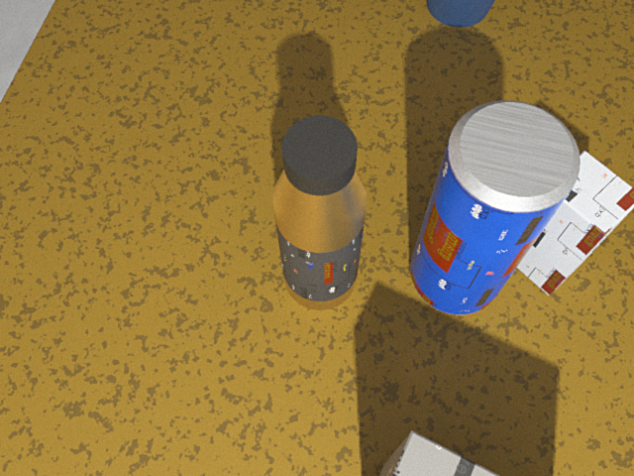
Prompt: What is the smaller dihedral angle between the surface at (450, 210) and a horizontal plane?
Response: approximately 90 deg

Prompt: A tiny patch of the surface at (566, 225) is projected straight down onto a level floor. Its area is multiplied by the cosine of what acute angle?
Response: approximately 90 deg

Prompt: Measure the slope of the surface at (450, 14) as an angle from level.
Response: approximately 80 deg

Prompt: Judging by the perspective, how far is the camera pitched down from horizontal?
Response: approximately 65 deg

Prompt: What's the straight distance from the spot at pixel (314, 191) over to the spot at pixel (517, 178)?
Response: approximately 8.0cm

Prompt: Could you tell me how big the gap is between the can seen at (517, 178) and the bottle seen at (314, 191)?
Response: approximately 3.1cm

